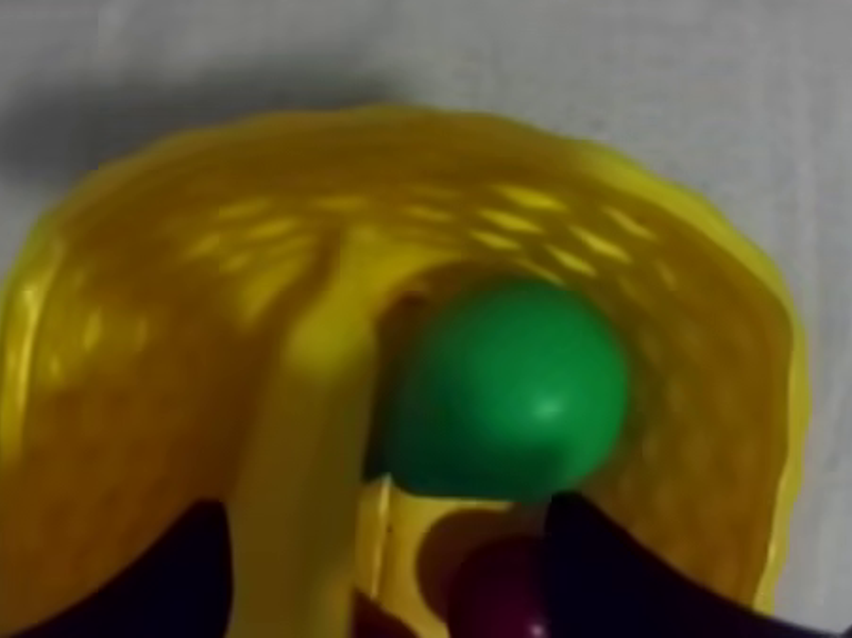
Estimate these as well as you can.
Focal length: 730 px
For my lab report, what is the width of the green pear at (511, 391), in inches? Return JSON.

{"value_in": 2.8}

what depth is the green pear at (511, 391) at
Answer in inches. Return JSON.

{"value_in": 8.0}

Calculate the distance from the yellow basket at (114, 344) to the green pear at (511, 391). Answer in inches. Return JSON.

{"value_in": 4.5}

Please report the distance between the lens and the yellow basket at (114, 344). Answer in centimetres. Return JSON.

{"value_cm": 20.4}

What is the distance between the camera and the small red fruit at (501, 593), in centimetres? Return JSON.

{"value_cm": 21.8}

